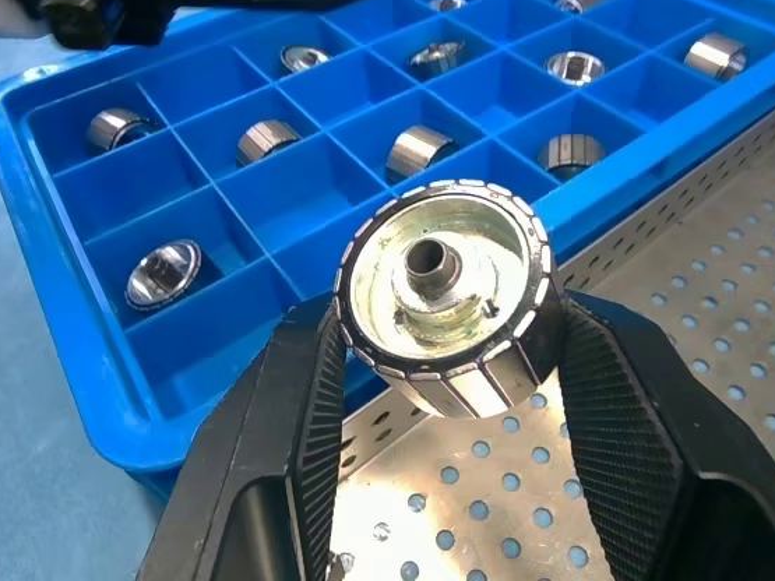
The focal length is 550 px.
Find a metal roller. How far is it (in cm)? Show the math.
Position in the image: (267, 137)
Edges: (238, 151), (288, 126)
Apparent size = sqrt((288 - 238)^2 + (151 - 126)^2) = 56 px
Physical size: about 2.8 cm
Depth = focal length * physical size / apparent size = 550 * 2.8 / 56 = 27.5 cm
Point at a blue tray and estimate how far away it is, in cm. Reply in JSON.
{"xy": [275, 221], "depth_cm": 26.8}
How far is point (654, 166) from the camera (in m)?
0.216
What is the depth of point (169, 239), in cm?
23.8
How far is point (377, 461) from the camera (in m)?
0.198
